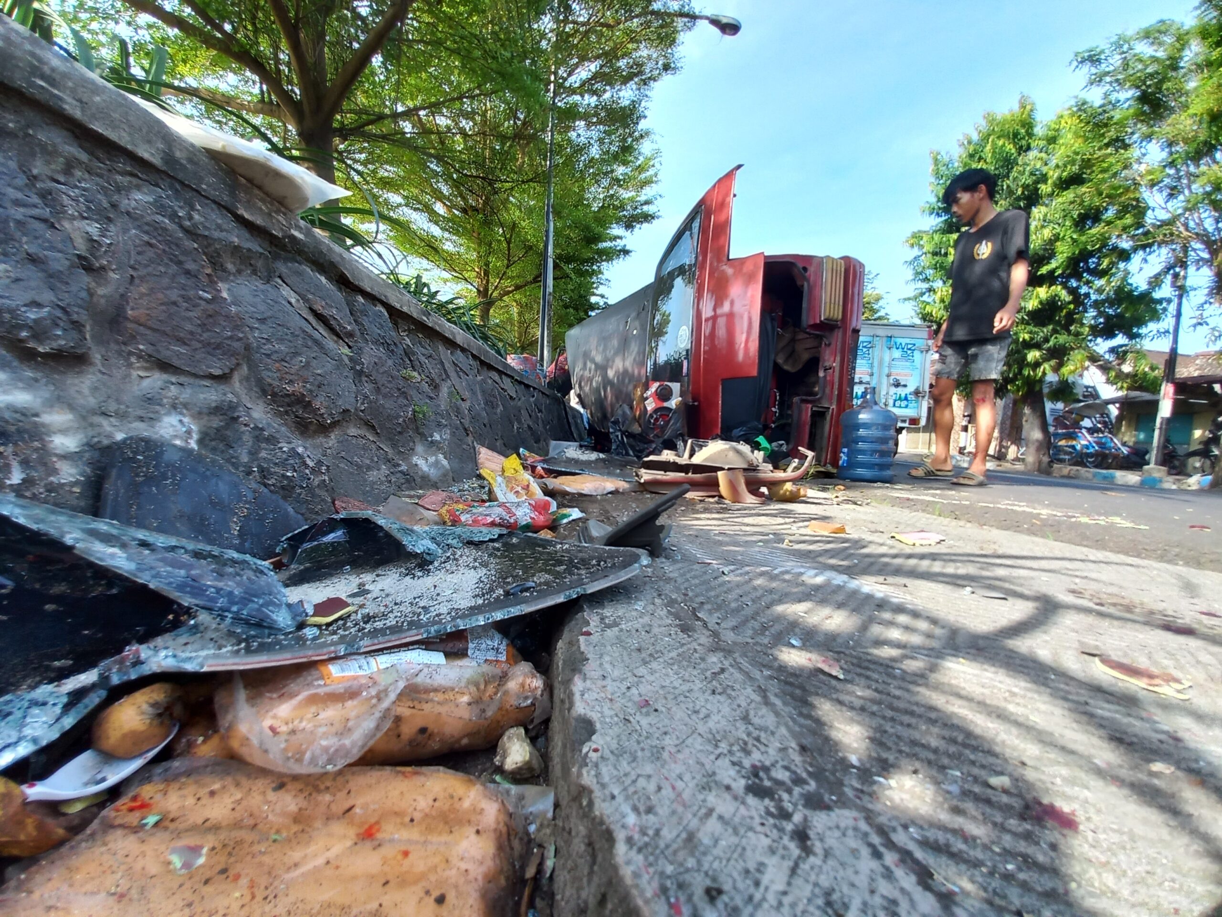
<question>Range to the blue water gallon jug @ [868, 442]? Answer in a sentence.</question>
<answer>The distance from the camera to the blue water gallon jug @ [868, 442] is 316.6 centimeters.</answer>
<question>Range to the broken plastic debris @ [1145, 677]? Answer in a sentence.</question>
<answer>The distance from the camera to the broken plastic debris @ [1145, 677] is 96.8 centimeters.</answer>
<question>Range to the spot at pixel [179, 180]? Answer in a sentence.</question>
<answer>The distance from the camera to the spot at pixel [179, 180] is 118.3 centimeters.</answer>
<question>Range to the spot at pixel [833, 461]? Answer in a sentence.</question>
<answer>The distance from the camera to the spot at pixel [833, 461] is 334.4 centimeters.</answer>
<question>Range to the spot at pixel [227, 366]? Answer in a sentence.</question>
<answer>The distance from the camera to the spot at pixel [227, 366] is 122.5 centimeters.</answer>
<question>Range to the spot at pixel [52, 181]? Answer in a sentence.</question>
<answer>The distance from the camera to the spot at pixel [52, 181] is 103.5 centimeters.</answer>
